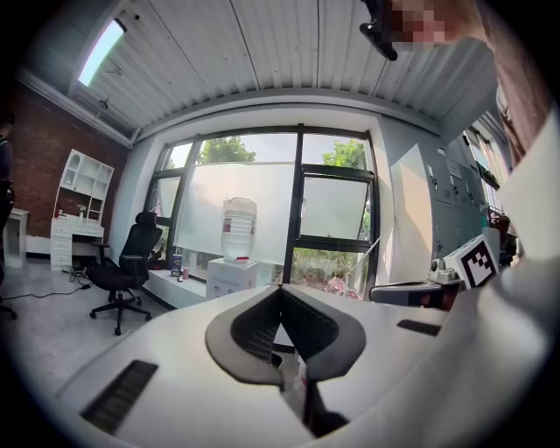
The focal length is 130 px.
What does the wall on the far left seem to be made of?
It seems to be made of reddish-brown brick.
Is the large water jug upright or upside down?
The jug is upside down on top of the dispenser.
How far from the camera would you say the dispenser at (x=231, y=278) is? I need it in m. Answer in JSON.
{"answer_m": 0.81}
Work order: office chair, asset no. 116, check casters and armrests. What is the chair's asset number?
The chair's asset number is 116.
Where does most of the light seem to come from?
Most of it seems to be daylight coming through the windows.
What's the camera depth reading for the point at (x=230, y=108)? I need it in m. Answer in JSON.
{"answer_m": 1.40}
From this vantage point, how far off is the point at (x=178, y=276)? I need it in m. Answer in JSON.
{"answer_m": 1.40}
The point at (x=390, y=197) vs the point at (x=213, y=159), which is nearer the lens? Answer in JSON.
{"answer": "point at (x=390, y=197)"}
